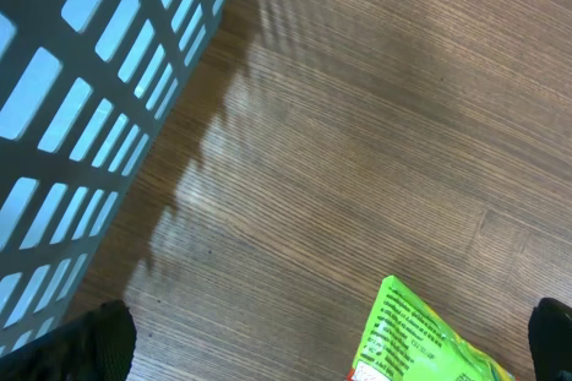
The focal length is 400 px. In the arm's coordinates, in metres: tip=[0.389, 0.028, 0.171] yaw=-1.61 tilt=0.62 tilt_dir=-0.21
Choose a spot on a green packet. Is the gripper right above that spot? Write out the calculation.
Green packet: pixel (415, 363)
Spot straight below the gripper: (301, 271)
Error right in the picture ≈ 0.072 m
Error up in the picture ≈ -0.055 m
Picture right, in the arm's axes = (cos(yaw), sin(yaw)) = (cos(-1.61), sin(-1.61)) = (-0.039, -0.999)
Picture up, in the arm's axes = (-sin(yaw), cos(yaw)) = (0.999, -0.039)
Move = error right × picture right + error up × picture up = 0.072 × (-0.039, -0.999) + (-0.055) × (0.999, -0.039) = (-0.058, -0.070) m
Goal = tip + move = (0.389, 0.028) + (-0.058, -0.070) = (0.331, -0.042) m
Length of the move = √((-0.058)² + (-0.070)²) = 0.091 m
Lined up (within 0.02 m)? 0.091 ≥ 0.02, so no
